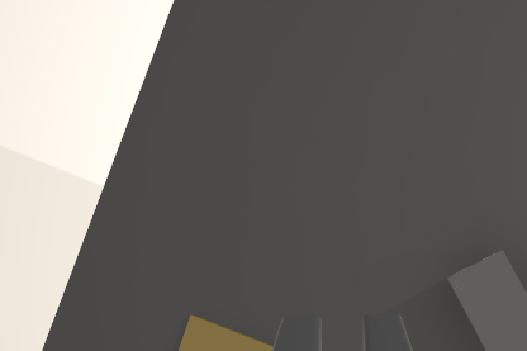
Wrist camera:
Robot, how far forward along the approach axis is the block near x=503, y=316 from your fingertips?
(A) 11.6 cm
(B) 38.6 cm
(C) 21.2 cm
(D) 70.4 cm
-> C
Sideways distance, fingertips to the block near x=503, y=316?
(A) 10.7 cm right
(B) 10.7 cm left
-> A
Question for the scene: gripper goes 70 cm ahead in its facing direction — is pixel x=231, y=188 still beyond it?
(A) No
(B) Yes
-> A
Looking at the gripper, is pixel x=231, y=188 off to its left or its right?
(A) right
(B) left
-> B
